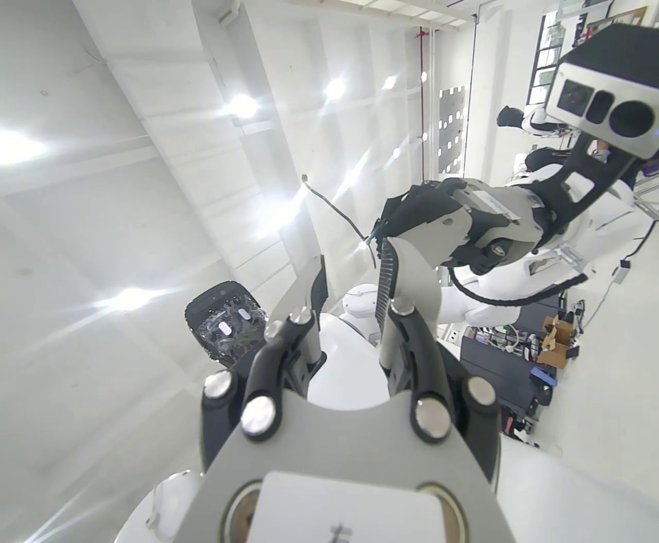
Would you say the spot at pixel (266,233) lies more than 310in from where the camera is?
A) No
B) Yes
A)
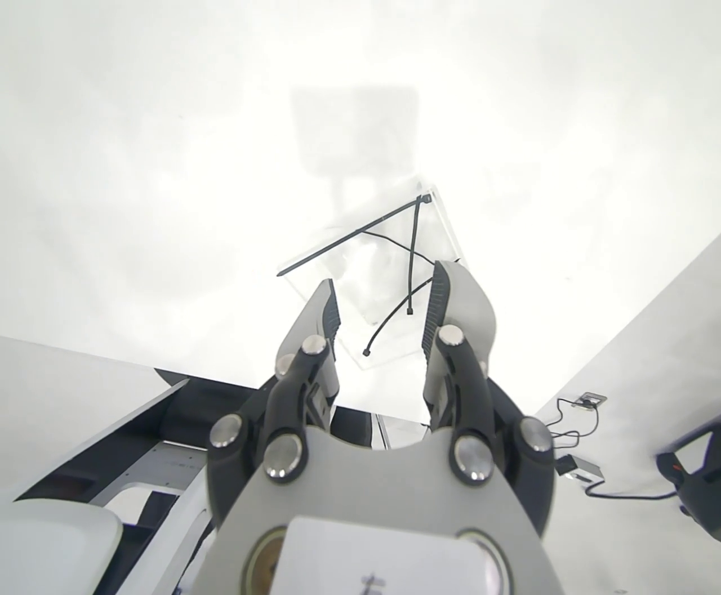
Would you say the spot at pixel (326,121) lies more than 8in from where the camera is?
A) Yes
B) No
B)
